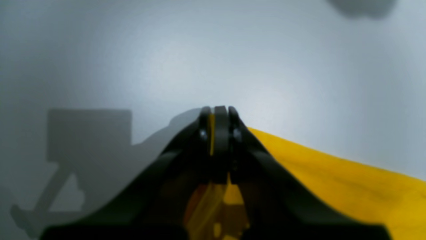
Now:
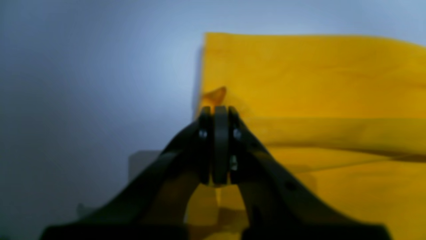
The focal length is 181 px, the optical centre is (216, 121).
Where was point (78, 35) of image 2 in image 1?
[10, 105]
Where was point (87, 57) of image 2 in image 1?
[17, 149]
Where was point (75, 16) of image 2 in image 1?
[14, 70]
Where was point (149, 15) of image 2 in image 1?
[145, 118]
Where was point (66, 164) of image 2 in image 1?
out of view
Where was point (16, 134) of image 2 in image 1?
out of view
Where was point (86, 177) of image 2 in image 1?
out of view
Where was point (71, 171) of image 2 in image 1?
out of view
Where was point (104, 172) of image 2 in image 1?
out of view
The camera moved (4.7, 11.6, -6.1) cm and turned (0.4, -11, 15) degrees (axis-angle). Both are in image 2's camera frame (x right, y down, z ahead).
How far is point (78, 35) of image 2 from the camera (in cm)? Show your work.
Same point in image 1: (10, 105)
Lens distortion: too large to triangulate
Estimated depth: about 19.5 cm
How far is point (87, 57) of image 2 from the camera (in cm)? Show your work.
Same point in image 1: (17, 149)
Lens distortion: too large to triangulate
Estimated depth: about 19.3 cm
